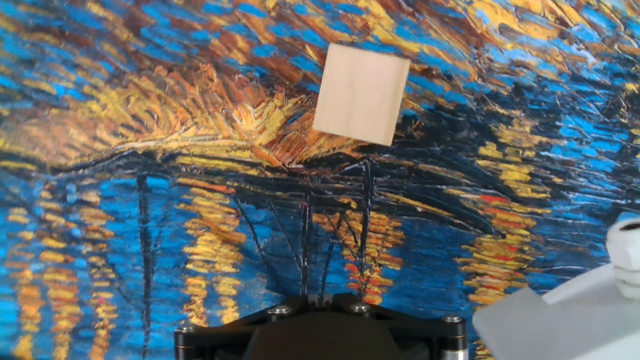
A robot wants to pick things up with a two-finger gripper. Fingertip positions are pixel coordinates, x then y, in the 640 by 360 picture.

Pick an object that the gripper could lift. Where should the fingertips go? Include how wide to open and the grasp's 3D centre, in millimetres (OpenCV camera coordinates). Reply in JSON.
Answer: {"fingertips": [[308, 86], [408, 108]], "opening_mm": 82, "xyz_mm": [27, -71, 358]}

